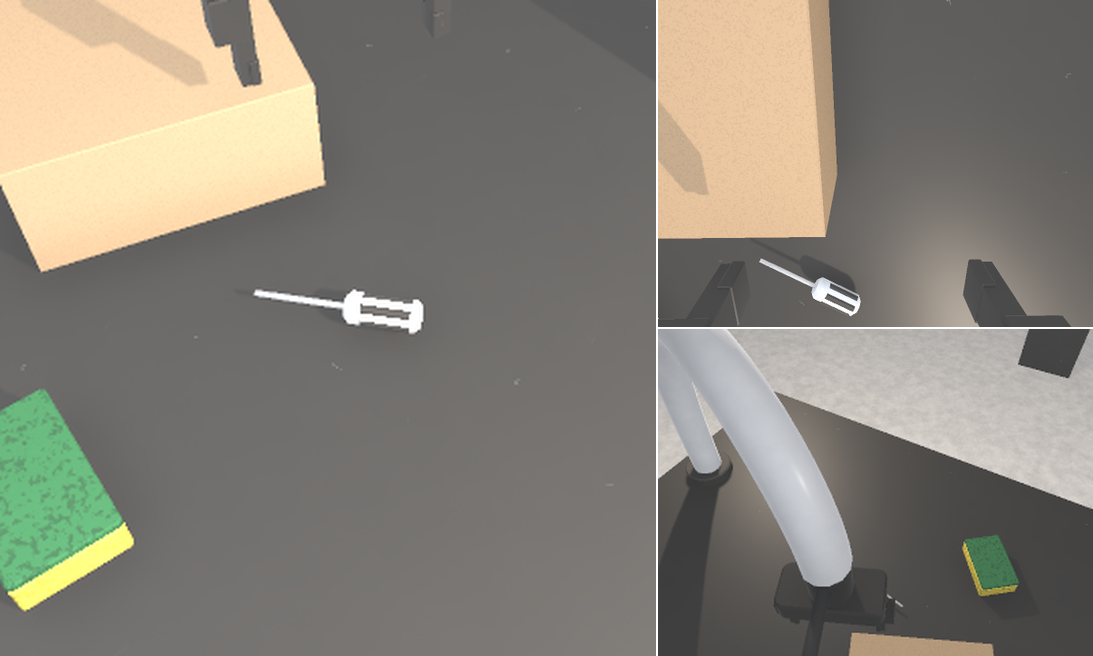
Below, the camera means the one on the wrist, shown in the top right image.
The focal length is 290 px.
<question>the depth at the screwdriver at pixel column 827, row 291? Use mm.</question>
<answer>Approximately 250 mm.</answer>
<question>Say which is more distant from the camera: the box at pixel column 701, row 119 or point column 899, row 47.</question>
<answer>Probably point column 899, row 47.</answer>
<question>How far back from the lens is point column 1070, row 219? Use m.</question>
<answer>Close to 0.253 m.</answer>
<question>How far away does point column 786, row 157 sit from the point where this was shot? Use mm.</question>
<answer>Point column 786, row 157 sits about 133 mm away.</answer>
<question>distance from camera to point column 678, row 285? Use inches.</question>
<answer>Maybe 10.3 in.</answer>
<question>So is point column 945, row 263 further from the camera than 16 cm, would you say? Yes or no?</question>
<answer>Yes.</answer>
